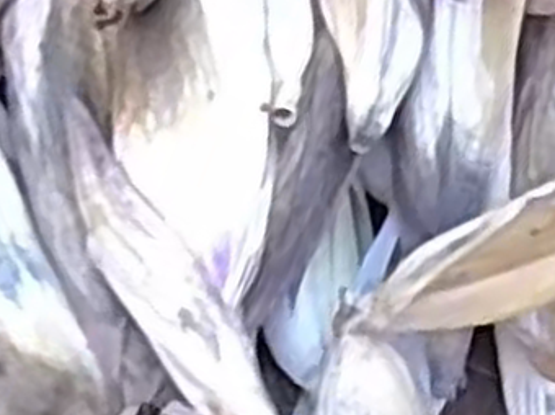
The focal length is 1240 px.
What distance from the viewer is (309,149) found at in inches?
23.30

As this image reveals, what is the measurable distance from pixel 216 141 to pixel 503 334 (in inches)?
7.23

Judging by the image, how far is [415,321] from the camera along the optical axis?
1.814ft

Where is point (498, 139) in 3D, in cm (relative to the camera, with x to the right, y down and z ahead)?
(10.6, -3.2, 59.3)

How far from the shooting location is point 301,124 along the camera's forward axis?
59.3cm

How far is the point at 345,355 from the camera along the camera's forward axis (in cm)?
58.7

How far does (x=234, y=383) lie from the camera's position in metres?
0.483

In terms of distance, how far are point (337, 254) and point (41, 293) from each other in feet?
0.498

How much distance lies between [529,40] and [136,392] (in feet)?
0.875

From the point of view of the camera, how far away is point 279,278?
1.919 feet

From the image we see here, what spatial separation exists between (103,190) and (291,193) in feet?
0.324

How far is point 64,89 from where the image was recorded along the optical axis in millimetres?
594

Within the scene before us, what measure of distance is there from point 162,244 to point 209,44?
106 millimetres

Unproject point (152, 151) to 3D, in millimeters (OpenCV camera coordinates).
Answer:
(-52, -24, 523)

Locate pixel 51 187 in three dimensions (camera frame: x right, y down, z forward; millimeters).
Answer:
(-103, -10, 584)

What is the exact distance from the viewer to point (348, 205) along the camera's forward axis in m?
0.646

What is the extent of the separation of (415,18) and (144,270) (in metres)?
0.192

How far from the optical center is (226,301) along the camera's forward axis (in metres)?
0.502
